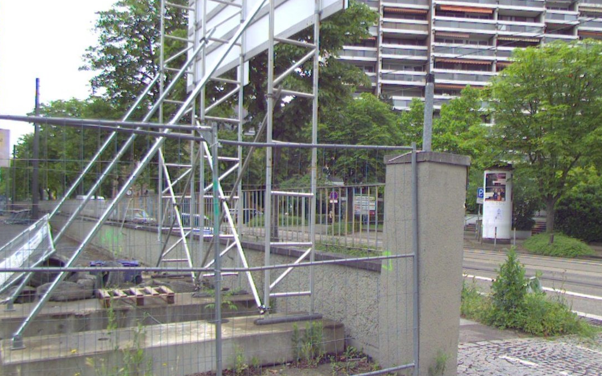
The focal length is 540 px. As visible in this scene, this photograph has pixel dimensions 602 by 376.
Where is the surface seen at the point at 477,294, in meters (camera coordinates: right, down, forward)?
(3.33, 1.91, 9.94)

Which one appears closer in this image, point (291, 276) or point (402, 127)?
point (291, 276)

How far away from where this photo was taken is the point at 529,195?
109 ft

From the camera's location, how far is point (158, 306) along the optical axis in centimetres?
652

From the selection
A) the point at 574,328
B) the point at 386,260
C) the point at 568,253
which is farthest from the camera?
the point at 568,253

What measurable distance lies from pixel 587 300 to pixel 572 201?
72.4 ft

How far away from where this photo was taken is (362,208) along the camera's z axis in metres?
5.57

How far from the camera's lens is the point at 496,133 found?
28248 millimetres

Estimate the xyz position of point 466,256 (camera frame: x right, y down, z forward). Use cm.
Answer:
(581, 229, 1861)

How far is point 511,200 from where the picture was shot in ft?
111

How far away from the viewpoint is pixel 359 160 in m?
39.3

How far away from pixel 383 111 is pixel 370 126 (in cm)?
265

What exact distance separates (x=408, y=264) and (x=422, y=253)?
15cm

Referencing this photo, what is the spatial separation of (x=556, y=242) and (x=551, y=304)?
17.3 m

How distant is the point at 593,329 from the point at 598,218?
24.3m

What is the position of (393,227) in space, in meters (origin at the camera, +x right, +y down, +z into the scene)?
(0.83, 0.34, 4.80)

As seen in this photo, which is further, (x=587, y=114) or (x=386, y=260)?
(x=587, y=114)

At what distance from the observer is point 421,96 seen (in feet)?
16.1

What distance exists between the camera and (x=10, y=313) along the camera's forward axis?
5.80m

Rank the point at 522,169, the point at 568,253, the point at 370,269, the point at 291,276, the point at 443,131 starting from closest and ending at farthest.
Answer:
the point at 370,269 → the point at 291,276 → the point at 568,253 → the point at 522,169 → the point at 443,131

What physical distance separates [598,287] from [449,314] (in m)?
5.48

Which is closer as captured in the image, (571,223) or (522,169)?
(571,223)

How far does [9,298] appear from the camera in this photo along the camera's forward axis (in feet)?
20.6
